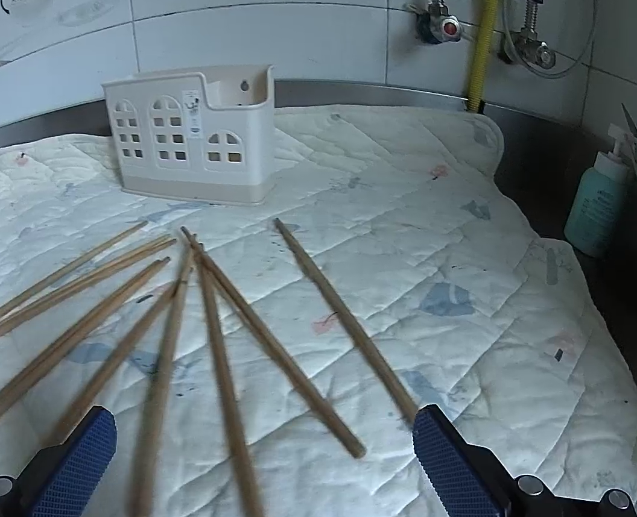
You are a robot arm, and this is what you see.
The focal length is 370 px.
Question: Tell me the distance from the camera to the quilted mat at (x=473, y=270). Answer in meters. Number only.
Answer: 0.298

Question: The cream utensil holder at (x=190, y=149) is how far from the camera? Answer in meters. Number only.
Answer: 0.357

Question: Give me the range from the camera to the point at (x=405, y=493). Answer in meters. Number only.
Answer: 0.148

